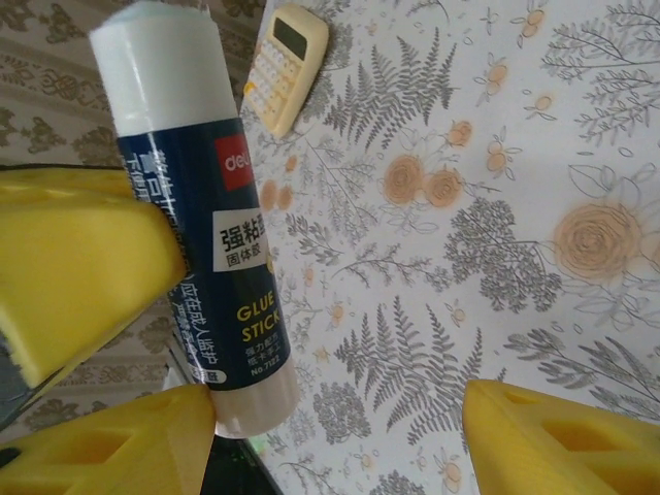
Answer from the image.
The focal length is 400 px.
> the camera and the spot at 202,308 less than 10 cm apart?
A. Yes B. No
A
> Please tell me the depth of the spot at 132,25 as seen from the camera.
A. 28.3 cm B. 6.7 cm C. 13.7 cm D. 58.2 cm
B
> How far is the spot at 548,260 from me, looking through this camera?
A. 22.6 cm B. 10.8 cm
A
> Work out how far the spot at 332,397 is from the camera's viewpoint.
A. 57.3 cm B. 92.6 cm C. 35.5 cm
C
